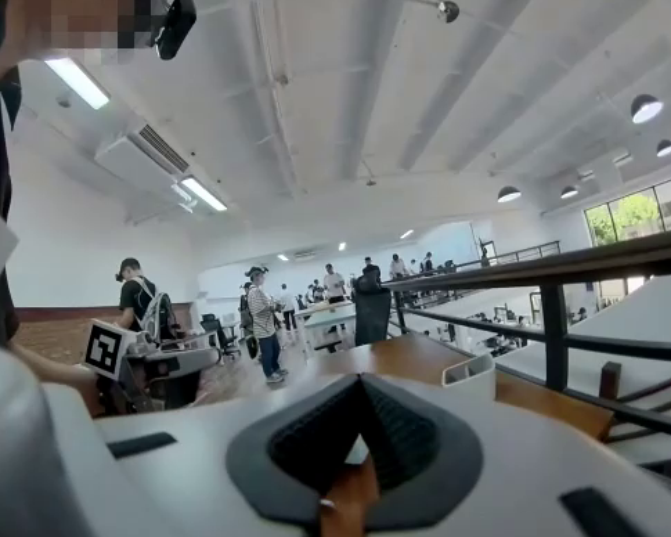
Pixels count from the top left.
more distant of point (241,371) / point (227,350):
point (227,350)
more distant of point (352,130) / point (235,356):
point (235,356)
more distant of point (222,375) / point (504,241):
point (504,241)
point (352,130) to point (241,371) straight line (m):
4.5
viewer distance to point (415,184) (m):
4.5
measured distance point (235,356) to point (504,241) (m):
7.2
